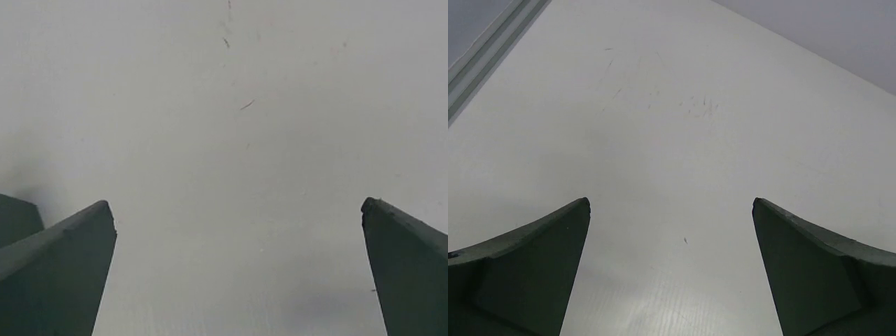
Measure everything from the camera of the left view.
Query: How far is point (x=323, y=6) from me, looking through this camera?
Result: 16.2 inches.
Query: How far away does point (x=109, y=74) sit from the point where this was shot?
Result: 17.9 inches.
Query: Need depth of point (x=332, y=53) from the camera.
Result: 15.5 inches.
